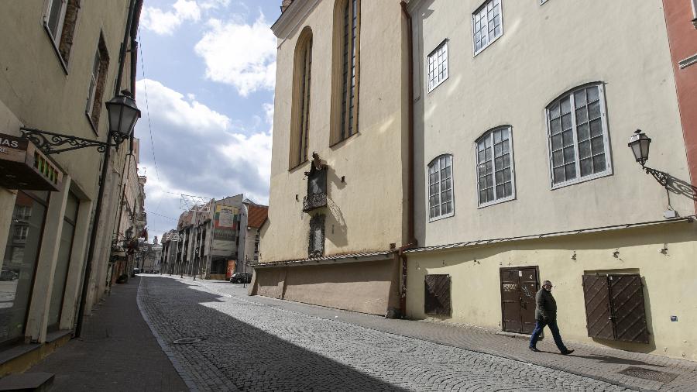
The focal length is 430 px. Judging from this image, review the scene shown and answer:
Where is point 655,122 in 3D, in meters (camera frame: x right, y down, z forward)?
(6.27, -1.51, 8.87)

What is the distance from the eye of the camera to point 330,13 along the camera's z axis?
25.0 m

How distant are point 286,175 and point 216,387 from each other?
21400mm

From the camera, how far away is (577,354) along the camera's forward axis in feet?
28.5

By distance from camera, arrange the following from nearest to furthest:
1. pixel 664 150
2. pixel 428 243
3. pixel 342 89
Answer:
pixel 664 150, pixel 428 243, pixel 342 89

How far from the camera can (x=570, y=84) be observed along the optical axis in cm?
1073

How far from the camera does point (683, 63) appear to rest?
8.48 m

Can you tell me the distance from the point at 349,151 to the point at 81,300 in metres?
13.7

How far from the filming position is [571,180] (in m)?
10.4

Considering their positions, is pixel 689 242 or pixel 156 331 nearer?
pixel 689 242

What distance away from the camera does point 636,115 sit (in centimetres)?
921

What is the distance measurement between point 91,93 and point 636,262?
1198 centimetres

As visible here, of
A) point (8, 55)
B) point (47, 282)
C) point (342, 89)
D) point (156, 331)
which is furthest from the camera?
point (342, 89)

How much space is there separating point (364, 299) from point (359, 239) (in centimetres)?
270

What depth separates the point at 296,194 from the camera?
82.5 ft

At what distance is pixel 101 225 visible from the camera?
12.7m

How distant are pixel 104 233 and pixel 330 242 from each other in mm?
9593

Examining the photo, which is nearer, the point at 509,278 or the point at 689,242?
the point at 689,242

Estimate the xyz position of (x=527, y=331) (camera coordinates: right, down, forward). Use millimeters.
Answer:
(4471, 3404, 10883)

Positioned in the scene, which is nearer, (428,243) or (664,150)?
(664,150)

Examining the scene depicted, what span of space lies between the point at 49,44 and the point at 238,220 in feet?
193

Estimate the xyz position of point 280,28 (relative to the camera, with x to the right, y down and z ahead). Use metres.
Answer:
(-4.83, -11.96, 30.98)

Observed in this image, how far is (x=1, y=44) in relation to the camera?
4691mm
